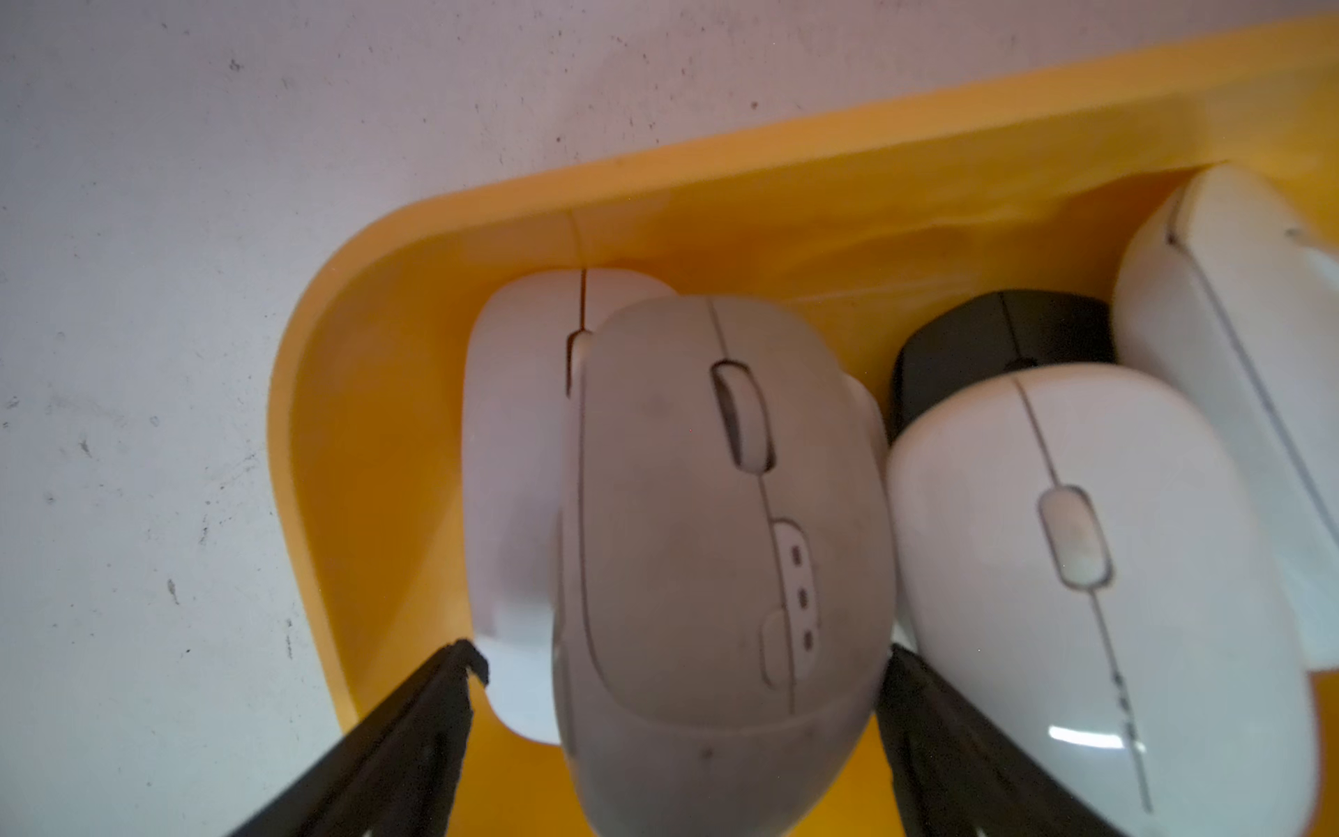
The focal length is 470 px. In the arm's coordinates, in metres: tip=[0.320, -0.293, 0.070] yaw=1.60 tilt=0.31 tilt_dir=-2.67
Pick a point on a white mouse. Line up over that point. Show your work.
White mouse: at (1099, 605)
Spot straight below the gripper: (671, 676)
Gap right in the image: about 0.075 m
Gap up in the image: about 0.021 m
Image right, in the arm's axes = (cos(yaw), sin(yaw)) = (cos(1.60), sin(1.60)) = (-0.029, 1.000)
Image up, in the arm's axes = (-sin(yaw), cos(yaw)) = (-1.000, -0.029)
Move = gap right * image right + gap up * image up = 0.075 * (-0.029, 1.000) + 0.021 * (-1.000, -0.029) = (-0.023, 0.074) m
Goal = tip + move = (0.320, -0.293) + (-0.023, 0.074) = (0.297, -0.219) m
Length of the move = sqrt((-0.023)^2 + 0.074^2) = 0.077 m
Lined up to begin with (within 0.02 m)? 0.077 >= 0.02, so no
